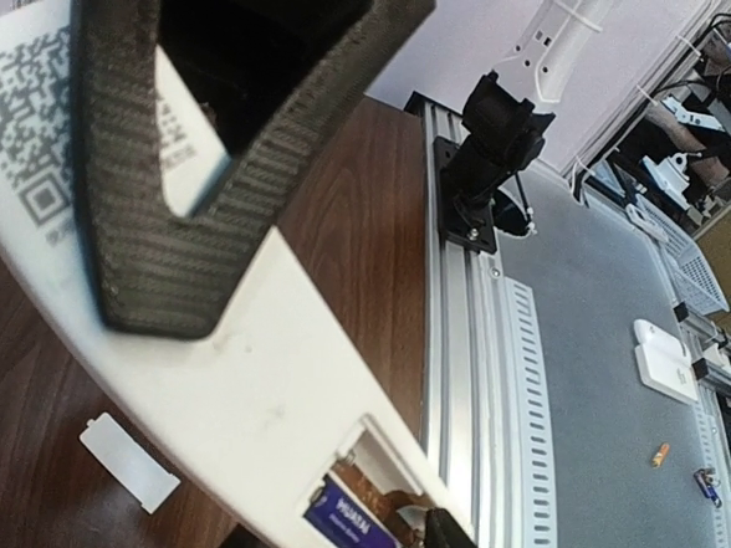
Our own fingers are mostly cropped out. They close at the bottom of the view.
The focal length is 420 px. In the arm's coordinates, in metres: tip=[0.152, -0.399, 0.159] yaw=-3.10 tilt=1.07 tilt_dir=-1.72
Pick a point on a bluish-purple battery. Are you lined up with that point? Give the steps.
Bluish-purple battery: pixel (335, 515)
Spot straight below the gripper: (348, 528)
Error right in the picture: about -0.012 m
Error up in the picture: about -0.001 m
Picture right, in the arm's axes = (cos(yaw), sin(yaw)) = (cos(-3.10), sin(-3.10)) = (-0.999, -0.042)
Picture up, in the arm's axes = (-sin(yaw), cos(yaw)) = (0.042, -0.999)
Move = error right * picture right + error up * picture up = -0.012 * (-0.999, -0.042) + (-0.001) * (0.042, -0.999) = (0.012, 0.002) m
Goal = tip + move = (0.152, -0.399) + (0.012, 0.002) = (0.164, -0.397) m
Length of the move = sqrt(0.012^2 + 0.002^2) = 0.012 m
Lined up (within 0.02 m)? 0.012 < 0.02, so yes
